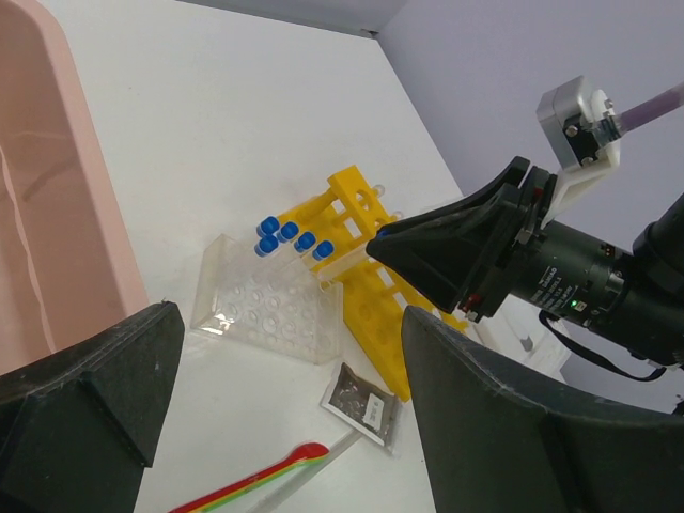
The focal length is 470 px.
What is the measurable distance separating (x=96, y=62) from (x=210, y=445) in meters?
0.35

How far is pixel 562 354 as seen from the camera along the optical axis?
743mm

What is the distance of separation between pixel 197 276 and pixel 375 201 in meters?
0.18

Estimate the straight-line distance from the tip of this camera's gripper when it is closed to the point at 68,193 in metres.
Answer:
0.15

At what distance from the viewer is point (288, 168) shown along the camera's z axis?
0.53 meters

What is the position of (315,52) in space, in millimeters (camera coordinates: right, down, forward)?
(-39, -293, 667)

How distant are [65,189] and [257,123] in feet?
1.06

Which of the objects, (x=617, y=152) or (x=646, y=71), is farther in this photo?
(x=646, y=71)

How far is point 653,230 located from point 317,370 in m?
0.28

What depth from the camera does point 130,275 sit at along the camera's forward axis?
0.20 meters

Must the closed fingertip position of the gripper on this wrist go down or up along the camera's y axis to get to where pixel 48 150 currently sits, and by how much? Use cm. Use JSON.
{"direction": "up", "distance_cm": 7.4}

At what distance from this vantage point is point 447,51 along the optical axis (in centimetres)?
79.2

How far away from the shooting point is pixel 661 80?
2.087 ft

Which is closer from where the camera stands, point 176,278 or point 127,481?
point 127,481

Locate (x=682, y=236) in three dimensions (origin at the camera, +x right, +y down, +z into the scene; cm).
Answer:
(17.8, -1.0, 25.6)

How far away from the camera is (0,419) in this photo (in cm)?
6.0

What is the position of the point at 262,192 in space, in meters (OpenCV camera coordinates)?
(-0.084, -0.066, 0.482)

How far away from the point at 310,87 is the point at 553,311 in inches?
17.57

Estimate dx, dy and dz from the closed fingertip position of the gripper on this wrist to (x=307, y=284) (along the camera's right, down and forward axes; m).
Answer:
(-0.019, 0.011, 0.320)

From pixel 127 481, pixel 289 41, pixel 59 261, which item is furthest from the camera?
pixel 289 41

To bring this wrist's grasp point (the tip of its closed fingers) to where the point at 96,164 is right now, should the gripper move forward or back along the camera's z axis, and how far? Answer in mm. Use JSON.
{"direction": "forward", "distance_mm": 64}

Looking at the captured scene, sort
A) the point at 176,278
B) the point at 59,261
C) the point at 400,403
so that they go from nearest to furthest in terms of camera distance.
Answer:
the point at 59,261
the point at 176,278
the point at 400,403

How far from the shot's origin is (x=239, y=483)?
33.9 cm

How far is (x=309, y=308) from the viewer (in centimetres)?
45.7

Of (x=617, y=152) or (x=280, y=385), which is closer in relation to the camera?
(x=617, y=152)

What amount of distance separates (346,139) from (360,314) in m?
0.26

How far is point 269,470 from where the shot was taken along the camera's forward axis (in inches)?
14.14
